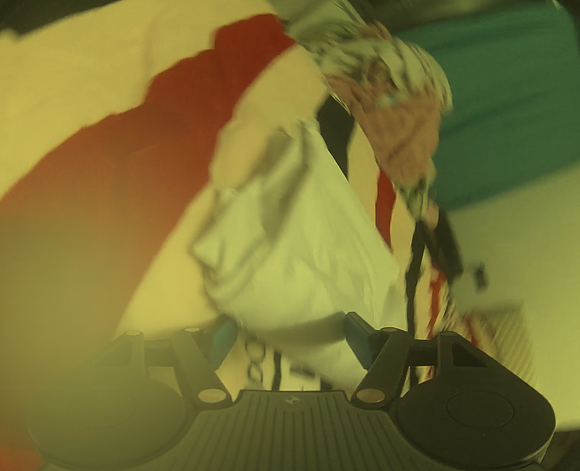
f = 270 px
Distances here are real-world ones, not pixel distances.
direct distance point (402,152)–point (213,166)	108.7cm
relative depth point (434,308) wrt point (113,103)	59.3cm
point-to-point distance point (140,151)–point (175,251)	6.3cm
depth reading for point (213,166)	17.4cm
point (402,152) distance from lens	104.5cm
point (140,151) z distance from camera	12.9cm
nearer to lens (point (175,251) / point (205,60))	point (175,251)
